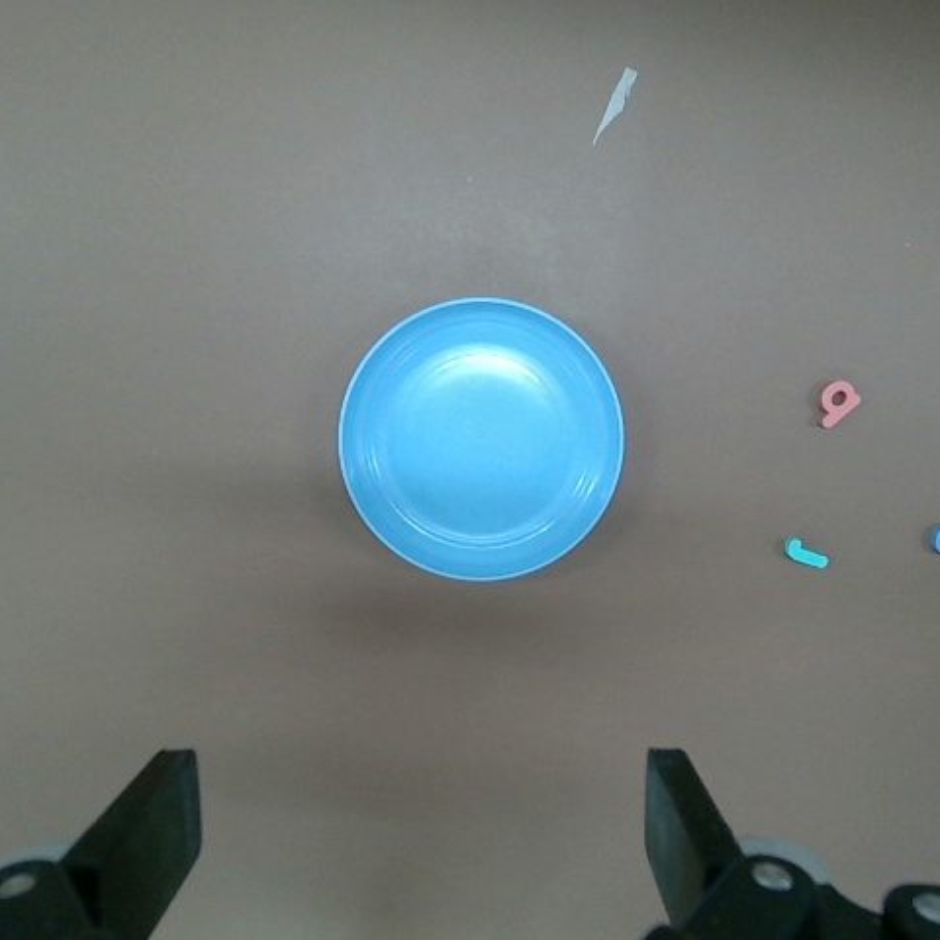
Tool tip moves 20 centimetres along its heading. Still short of the blue plate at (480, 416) afterwards? Reply YES or NO.
Answer:
YES
On which side, left or right, of the fingers is the blue plate?
Answer:
Right
